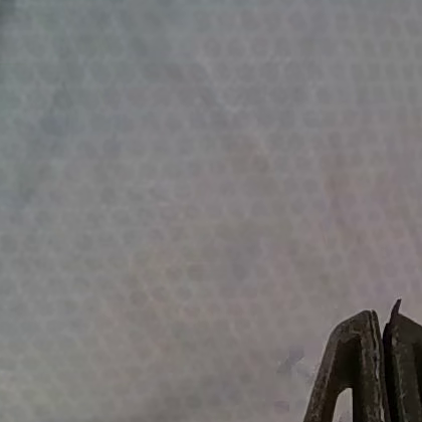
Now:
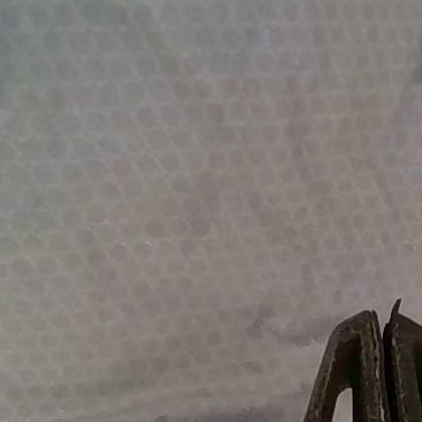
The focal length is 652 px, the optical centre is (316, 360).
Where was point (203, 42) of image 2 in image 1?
[252, 99]
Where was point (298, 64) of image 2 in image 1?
[341, 121]
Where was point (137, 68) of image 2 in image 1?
[188, 122]
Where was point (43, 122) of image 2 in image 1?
[97, 170]
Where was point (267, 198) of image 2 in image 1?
[304, 245]
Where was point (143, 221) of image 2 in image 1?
[185, 265]
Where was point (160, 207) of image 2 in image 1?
[202, 252]
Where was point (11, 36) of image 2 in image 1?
[72, 90]
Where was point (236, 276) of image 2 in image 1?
[271, 319]
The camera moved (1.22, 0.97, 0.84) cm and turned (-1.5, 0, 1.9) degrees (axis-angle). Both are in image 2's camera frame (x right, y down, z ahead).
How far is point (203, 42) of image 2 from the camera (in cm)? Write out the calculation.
Same point in image 1: (252, 99)
Lens distortion: small
Without the rotation = (252, 99) rotated by (1.5, 0, -1.9) degrees = (242, 81)
Parallax in x = 242 - 203 = 39 px
Pixels from centre = 242 - 316 = -74 px
Depth = (focal length * move right - pixels from centre * move ahead) / parallax = (652 * 1.22 - (-74) * 0.84) / 39 = (795.44 - (-62.16)) / 39 = 857.6 / 39 = 22.0 cm
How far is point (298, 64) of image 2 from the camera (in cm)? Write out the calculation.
Same point in image 1: (341, 121)
Lens distortion: small
Without the rotation = (341, 121) rotated by (1.5, 0, -1.9) degrees = (333, 101)
Parallax in y = 101 - 64 = 37 px
Pixels from centre = 101 - 360 = -259 px
Depth = (focal length * move down - pixels from centre * move ahead) / parallax = (652 * 0.97 - (-259) * 0.84) / 37 = (632.44 - (-217.56)) / 37 = 850 / 37 = 23.0 cm
